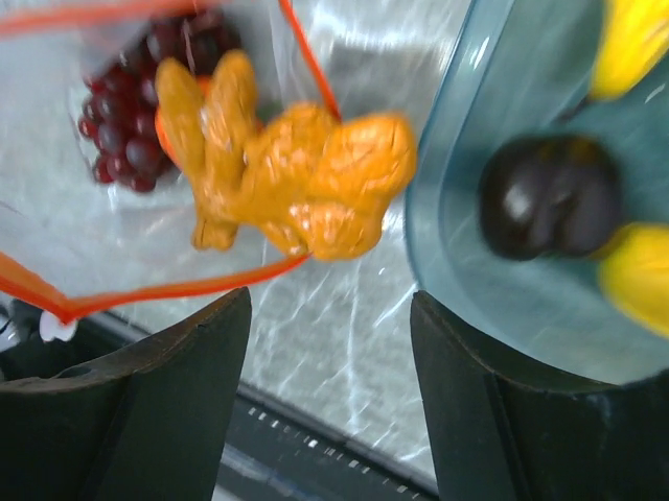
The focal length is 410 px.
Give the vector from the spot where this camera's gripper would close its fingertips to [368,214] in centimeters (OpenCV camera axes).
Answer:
(1.6, -3.2, 2.1)

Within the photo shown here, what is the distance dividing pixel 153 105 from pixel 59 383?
0.745 feet

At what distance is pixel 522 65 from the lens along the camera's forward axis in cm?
20.9

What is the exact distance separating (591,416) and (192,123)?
19.3cm

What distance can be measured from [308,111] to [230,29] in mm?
144

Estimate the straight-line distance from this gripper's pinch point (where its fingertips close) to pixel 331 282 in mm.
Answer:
147

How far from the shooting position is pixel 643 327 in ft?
0.714

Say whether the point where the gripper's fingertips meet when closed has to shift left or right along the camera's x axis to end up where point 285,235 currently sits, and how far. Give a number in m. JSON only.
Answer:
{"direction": "left", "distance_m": 0.021}

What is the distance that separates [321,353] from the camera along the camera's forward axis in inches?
12.55

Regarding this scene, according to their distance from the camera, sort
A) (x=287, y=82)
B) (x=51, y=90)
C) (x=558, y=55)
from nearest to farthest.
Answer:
(x=558, y=55) < (x=287, y=82) < (x=51, y=90)

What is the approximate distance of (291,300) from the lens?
31.7 centimetres

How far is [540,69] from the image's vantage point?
206 millimetres

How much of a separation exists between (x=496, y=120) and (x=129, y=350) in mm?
206

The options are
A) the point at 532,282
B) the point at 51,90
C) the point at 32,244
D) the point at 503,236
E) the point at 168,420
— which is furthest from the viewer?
the point at 32,244

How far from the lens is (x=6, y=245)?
480 millimetres

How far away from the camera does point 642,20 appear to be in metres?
0.154

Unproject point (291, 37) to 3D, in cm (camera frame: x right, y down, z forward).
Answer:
(-3.3, -13.4, 25.8)

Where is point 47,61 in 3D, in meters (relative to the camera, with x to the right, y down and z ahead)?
(-0.262, -0.167, 0.361)

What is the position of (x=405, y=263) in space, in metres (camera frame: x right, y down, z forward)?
(0.041, 0.010, 0.268)

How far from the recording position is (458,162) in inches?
9.28

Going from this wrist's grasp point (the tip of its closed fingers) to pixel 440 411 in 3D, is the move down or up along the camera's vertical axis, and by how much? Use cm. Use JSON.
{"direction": "down", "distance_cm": 2.2}

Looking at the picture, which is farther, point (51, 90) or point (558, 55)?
point (51, 90)

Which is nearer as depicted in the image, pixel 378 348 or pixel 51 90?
pixel 378 348

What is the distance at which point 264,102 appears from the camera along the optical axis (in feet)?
0.916

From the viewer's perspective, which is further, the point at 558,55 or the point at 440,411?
the point at 558,55

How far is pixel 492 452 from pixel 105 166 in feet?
1.064

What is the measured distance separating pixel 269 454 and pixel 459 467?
0.337 m
